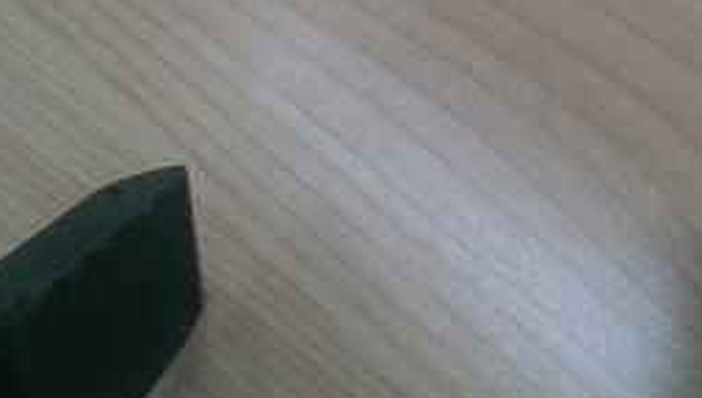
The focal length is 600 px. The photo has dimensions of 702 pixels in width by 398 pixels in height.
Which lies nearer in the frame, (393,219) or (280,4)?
(393,219)

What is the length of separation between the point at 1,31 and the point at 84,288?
3.76 inches

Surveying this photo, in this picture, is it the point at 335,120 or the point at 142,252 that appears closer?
the point at 142,252

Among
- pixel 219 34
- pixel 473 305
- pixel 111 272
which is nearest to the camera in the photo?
pixel 111 272

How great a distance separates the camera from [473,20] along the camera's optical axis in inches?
4.92

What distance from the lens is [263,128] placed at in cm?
12.2

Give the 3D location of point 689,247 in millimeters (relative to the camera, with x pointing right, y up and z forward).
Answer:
(62, -9, 103)

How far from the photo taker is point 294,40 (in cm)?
12.8

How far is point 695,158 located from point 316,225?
0.074 meters

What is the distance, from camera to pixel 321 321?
107 millimetres

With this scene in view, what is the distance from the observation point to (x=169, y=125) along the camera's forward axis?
12.4cm

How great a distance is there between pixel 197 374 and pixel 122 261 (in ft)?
0.132

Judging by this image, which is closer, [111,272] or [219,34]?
[111,272]

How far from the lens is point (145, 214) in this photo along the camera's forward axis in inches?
3.03

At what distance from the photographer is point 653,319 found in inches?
3.92

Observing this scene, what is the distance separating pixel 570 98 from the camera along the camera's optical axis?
0.116 meters

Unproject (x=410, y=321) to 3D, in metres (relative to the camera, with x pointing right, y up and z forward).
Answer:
(0.011, -0.021, 0.105)

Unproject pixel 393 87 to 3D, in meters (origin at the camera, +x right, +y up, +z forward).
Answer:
(0.009, 0.023, 0.122)

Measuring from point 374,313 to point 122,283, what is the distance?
4.6 cm

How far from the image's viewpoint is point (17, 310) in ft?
0.196

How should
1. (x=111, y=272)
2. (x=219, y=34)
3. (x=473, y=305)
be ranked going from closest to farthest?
(x=111, y=272)
(x=473, y=305)
(x=219, y=34)

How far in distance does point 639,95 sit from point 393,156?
52 mm

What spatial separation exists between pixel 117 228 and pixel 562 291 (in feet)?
0.235
